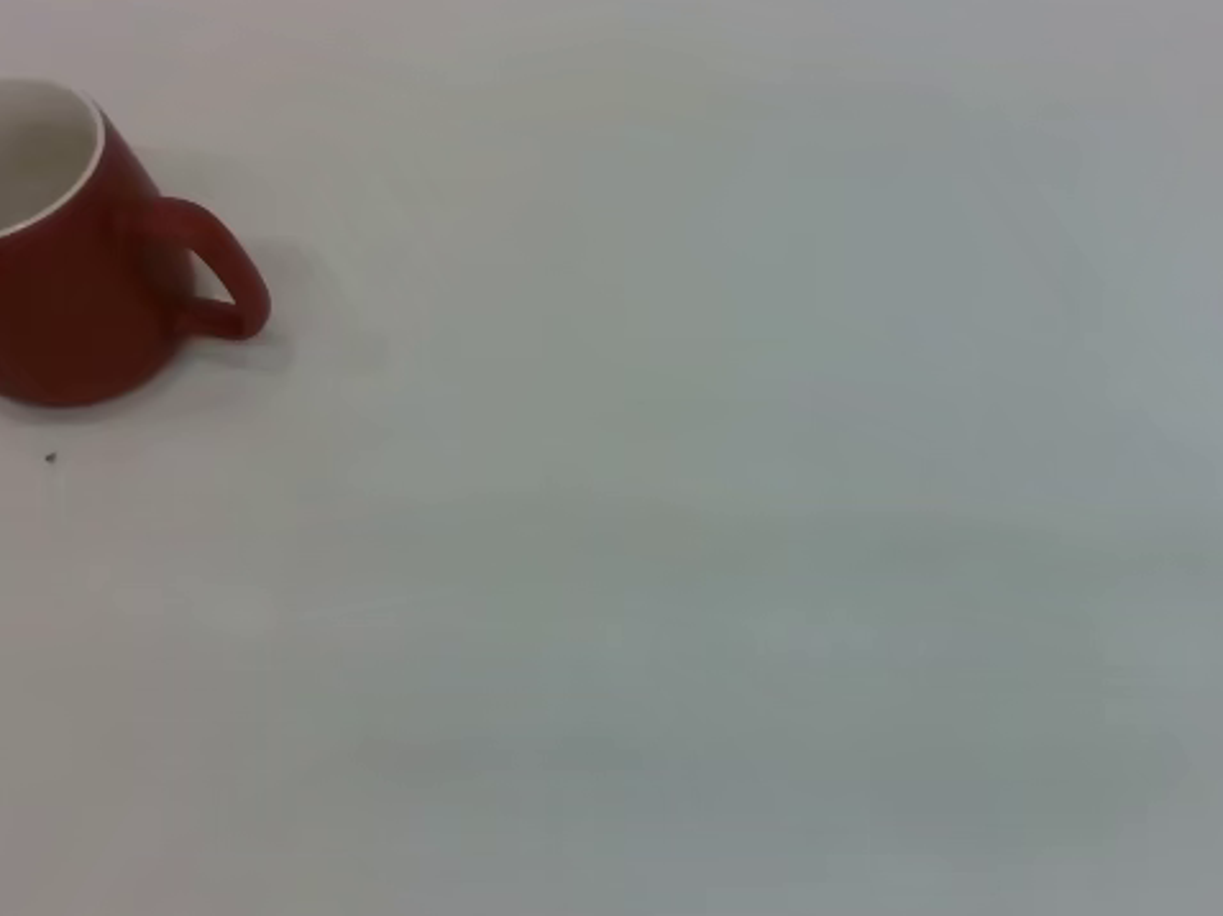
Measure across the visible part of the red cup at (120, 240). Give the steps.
Real span ≈ 9.6 cm
Opposite edges: (120, 136), (120, 395)
Apparent span = 395 - 136 = 259 px
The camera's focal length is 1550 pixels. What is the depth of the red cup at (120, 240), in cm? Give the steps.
Depth = focal length * real span / apparent span = 1550 * 9.6 / 259 = 57.5 cm
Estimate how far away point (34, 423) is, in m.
0.580
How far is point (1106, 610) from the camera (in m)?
0.531
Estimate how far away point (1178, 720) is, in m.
0.511
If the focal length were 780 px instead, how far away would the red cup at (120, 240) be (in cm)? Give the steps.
Depth = focal length * real span / apparent span = 780 * 9.6 / 259 = 28.9 cm
